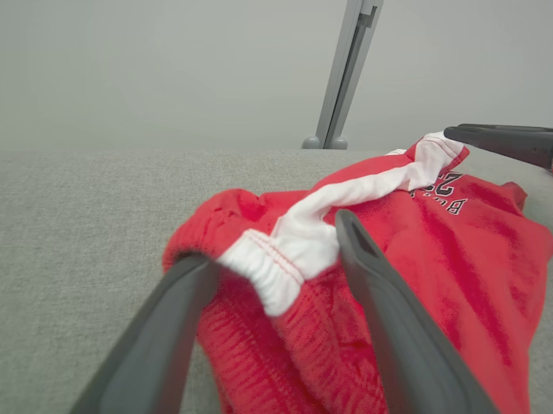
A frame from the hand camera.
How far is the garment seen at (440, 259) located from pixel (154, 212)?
Approximately 203mm.
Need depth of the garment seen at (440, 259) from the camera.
Approximately 182mm.
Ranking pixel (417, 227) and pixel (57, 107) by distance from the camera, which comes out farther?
Pixel (57, 107).
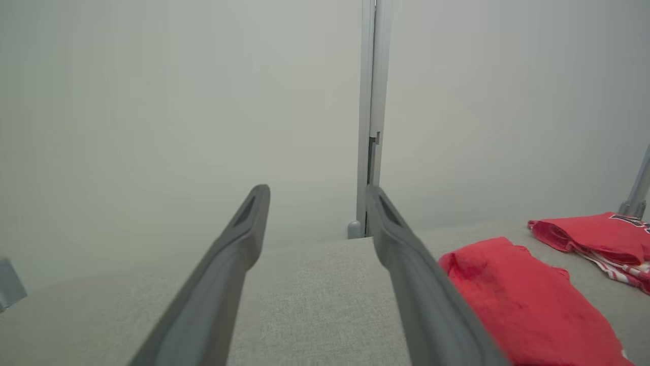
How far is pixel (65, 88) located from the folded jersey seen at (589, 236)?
Approximately 1016mm.
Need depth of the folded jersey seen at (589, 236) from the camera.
Approximately 366mm.
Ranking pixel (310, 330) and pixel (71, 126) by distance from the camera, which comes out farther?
Pixel (71, 126).
